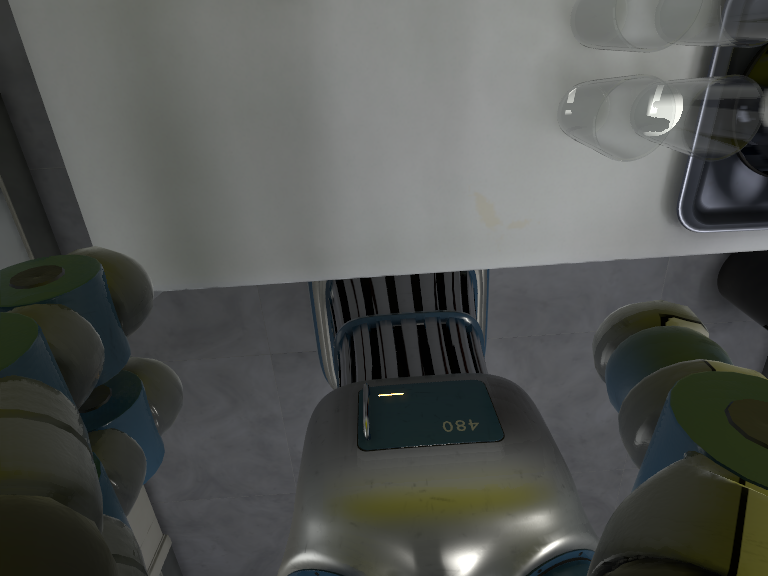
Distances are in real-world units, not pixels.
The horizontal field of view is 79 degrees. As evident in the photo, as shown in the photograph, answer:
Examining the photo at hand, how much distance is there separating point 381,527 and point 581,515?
23.0cm

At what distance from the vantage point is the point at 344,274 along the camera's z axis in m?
0.510

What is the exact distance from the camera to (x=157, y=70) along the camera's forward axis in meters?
0.420

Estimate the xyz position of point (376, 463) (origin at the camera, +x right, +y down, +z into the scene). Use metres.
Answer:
(-0.009, 0.207, 0.548)

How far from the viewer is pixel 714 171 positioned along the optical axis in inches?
18.73

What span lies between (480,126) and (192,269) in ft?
1.092

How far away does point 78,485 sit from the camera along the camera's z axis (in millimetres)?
55

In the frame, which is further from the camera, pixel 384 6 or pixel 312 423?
pixel 312 423

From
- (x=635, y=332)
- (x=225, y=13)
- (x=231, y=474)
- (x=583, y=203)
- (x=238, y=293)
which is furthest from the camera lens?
(x=231, y=474)

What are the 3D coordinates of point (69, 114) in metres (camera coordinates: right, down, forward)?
(-0.292, -0.161, 0.430)

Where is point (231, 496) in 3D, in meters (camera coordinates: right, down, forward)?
(-0.555, 0.759, 1.690)

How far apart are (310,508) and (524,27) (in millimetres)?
539

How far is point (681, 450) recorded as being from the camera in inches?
2.76

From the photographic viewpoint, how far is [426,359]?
840 mm

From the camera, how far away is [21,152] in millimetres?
1159

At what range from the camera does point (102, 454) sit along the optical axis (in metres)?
0.091

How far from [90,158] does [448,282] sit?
0.711m

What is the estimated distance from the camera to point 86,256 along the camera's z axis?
0.096m

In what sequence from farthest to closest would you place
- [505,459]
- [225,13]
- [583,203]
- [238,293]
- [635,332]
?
[238,293]
[505,459]
[583,203]
[225,13]
[635,332]

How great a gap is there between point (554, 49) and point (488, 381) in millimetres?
439

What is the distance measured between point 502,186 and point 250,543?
72.15 inches

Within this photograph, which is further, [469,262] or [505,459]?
[505,459]
